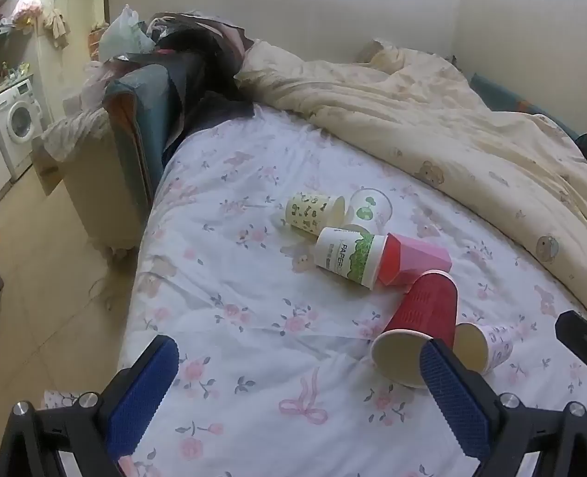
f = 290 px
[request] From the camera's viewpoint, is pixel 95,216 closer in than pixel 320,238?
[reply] no
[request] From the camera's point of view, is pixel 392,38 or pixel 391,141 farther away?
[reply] It would be pixel 392,38.
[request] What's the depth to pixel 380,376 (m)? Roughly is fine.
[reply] I'd say 0.27 metres.
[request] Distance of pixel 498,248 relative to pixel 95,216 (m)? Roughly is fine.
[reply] I'd say 1.09 metres.
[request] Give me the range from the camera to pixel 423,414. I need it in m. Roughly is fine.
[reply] Its depth is about 0.24 metres.
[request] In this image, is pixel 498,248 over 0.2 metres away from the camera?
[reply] yes
